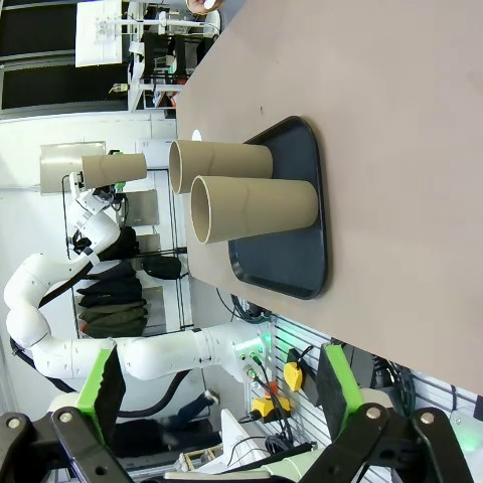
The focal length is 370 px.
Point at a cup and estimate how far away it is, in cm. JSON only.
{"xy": [231, 208], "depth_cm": 42.7}
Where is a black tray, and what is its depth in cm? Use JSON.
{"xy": [285, 262], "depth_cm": 58.5}
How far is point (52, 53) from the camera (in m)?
3.663
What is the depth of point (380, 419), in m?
0.094
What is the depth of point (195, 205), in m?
0.497
